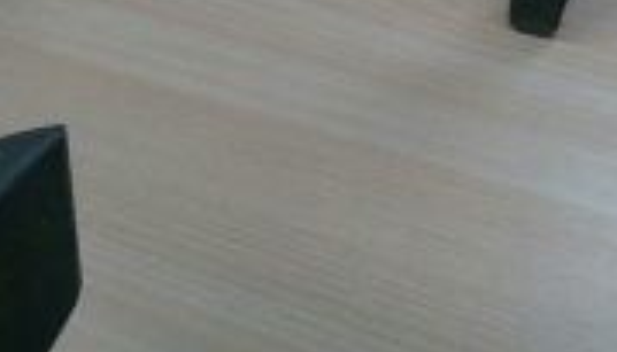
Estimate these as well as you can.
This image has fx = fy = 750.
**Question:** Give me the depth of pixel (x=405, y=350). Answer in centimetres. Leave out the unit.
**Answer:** 16

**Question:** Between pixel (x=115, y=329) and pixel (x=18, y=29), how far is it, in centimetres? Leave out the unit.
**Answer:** 10

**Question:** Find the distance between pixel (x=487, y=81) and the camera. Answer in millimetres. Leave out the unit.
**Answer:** 189

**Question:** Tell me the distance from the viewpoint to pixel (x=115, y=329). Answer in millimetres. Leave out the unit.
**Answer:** 167

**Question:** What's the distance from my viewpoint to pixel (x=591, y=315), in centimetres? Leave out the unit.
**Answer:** 15

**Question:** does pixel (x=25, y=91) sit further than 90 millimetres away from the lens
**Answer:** yes

